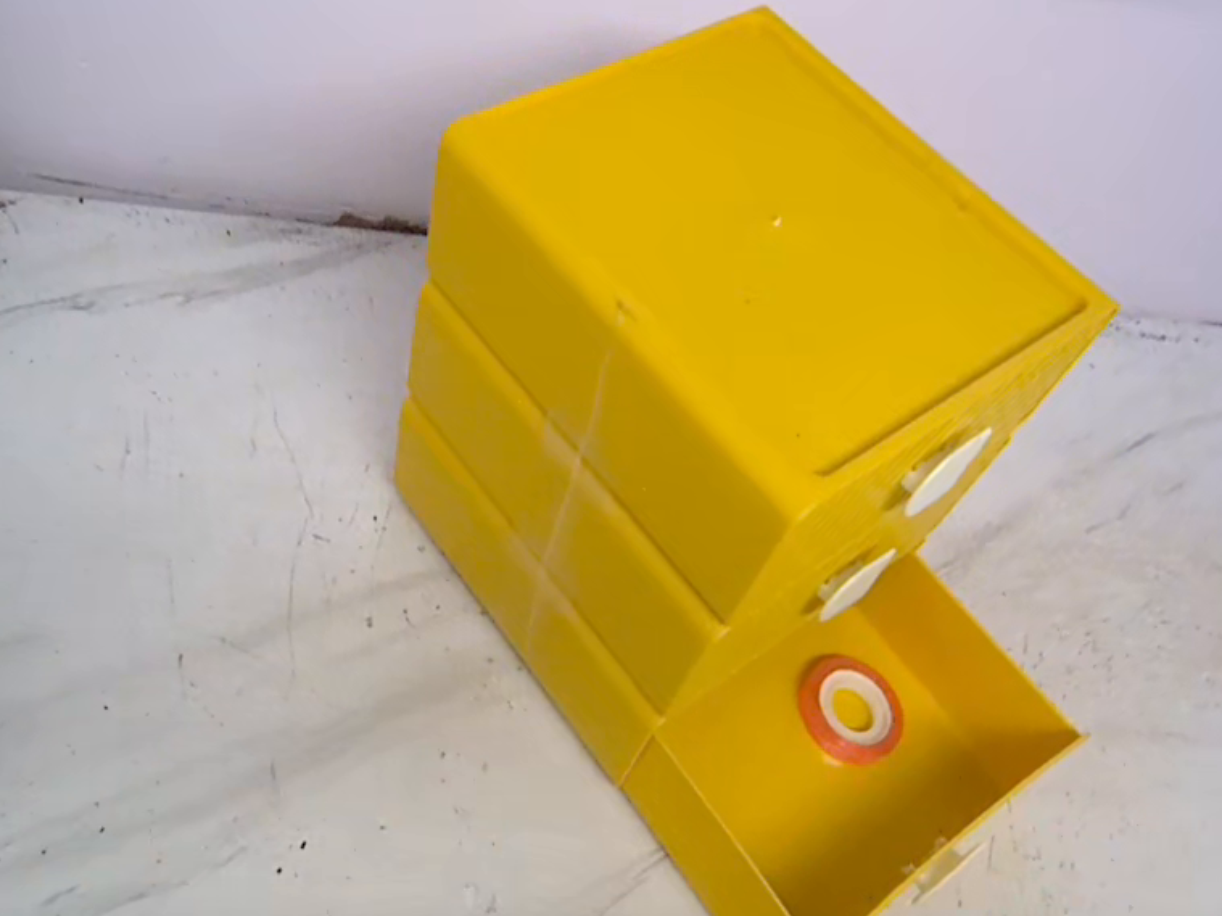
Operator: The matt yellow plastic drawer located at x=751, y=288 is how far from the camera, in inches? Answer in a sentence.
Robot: Judging by eye, the matt yellow plastic drawer located at x=751, y=288 is 15.8 inches from the camera.
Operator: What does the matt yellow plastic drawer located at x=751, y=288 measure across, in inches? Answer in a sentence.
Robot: Edge to edge, the matt yellow plastic drawer located at x=751, y=288 spans 8.4 inches.
